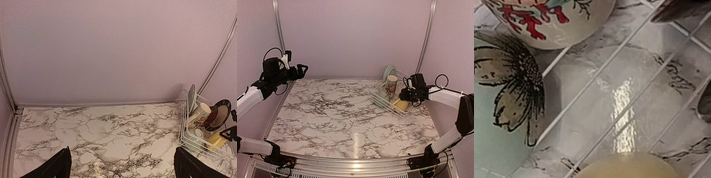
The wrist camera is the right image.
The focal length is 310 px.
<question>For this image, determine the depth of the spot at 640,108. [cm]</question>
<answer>22.5 cm</answer>
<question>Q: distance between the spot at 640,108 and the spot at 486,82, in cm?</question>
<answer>11.0 cm</answer>
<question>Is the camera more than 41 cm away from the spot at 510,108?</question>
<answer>No</answer>
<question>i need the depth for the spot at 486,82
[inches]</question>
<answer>7.0 in</answer>
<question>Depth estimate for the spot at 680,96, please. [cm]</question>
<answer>22.0 cm</answer>
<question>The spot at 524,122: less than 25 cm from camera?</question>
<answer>Yes</answer>
